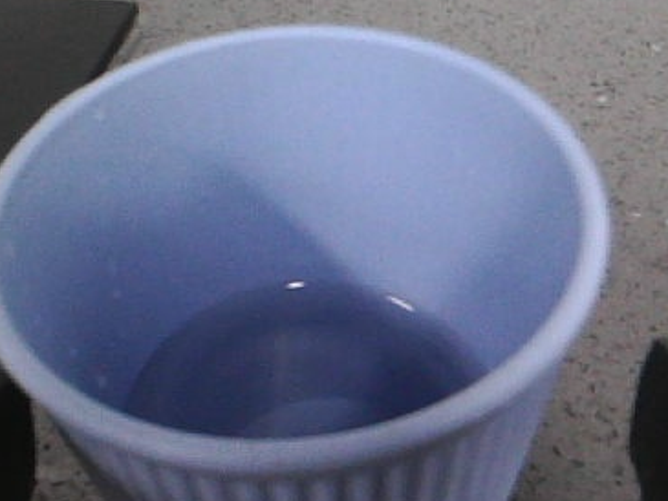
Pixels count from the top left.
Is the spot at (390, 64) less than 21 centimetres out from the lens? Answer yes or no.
yes
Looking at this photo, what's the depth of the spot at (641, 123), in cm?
~30.2 centimetres
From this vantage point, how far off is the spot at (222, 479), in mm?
~95 millimetres
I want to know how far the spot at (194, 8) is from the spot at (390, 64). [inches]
~9.4 inches
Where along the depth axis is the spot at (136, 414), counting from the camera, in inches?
~5.9 inches
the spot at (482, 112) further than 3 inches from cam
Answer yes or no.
yes
